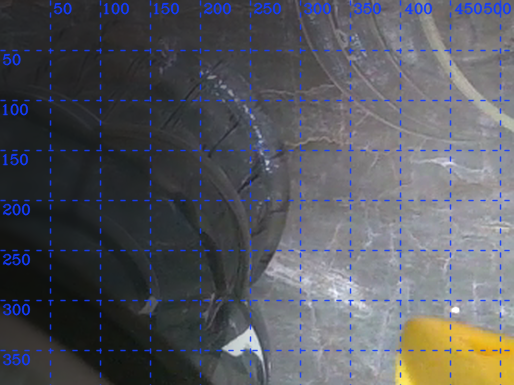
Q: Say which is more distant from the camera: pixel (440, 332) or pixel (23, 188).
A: pixel (23, 188)
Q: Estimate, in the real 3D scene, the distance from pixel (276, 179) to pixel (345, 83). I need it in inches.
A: roughly 1.6 in
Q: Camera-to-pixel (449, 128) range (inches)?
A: roughly 8.3 in
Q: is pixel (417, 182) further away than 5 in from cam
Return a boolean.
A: true
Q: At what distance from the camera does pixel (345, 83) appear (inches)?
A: roughly 8.1 in
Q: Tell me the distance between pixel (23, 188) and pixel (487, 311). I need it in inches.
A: roughly 7.1 in
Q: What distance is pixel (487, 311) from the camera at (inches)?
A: roughly 9.2 in
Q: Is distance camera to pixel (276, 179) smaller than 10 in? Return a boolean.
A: true
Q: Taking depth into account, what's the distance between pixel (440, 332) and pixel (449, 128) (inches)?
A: roughly 5.3 in
